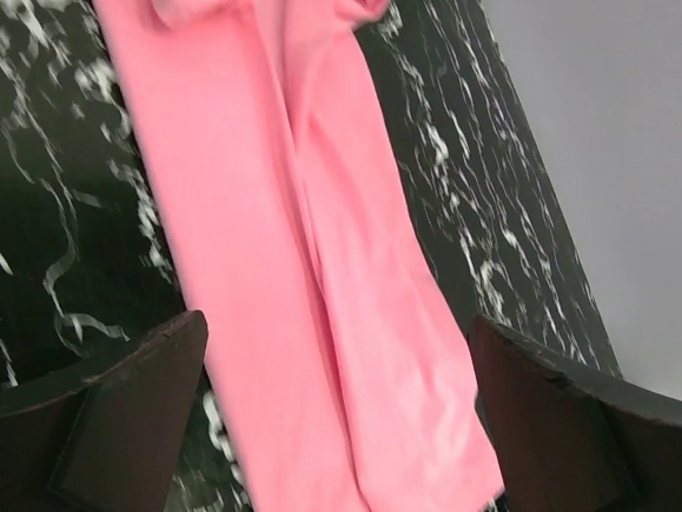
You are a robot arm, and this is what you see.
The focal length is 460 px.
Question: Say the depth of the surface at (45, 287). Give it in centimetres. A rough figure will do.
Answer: 21 cm

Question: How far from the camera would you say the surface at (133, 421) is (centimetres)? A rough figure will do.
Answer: 10 cm

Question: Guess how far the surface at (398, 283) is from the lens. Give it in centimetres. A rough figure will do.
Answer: 34 cm

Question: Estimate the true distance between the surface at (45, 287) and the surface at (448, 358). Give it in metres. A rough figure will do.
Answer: 0.26 m

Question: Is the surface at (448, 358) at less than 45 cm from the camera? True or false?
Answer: true

